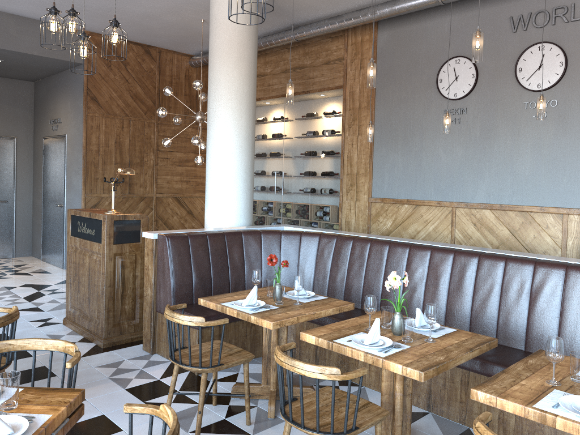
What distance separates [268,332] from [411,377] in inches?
60.6

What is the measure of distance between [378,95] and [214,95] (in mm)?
2617

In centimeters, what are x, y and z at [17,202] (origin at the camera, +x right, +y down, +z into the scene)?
(-543, 13, 999)

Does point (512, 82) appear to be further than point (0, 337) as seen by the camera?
Yes

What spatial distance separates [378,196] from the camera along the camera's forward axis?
290 inches

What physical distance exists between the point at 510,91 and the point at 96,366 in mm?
5366

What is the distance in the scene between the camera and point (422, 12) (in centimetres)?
684

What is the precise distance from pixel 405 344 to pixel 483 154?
4.01 metres

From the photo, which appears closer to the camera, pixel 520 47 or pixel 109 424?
pixel 109 424

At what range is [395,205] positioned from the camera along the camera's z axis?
7141mm

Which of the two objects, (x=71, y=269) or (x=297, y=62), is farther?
(x=297, y=62)

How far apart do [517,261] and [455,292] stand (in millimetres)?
552

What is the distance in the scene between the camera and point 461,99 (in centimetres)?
643

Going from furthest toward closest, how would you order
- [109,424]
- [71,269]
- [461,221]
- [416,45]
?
1. [416,45]
2. [461,221]
3. [71,269]
4. [109,424]

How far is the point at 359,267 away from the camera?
4.78 metres

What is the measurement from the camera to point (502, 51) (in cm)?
606

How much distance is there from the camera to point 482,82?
246 inches

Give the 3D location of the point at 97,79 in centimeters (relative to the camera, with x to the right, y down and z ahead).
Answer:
(-325, -197, 848)

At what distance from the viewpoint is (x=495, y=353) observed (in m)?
3.53

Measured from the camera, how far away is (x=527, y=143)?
584 centimetres

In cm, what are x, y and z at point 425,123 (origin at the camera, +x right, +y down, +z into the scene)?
(183, -99, 681)

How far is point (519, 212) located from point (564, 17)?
2.22 meters

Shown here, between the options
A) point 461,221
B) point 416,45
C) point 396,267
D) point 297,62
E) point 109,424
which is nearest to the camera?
point 109,424
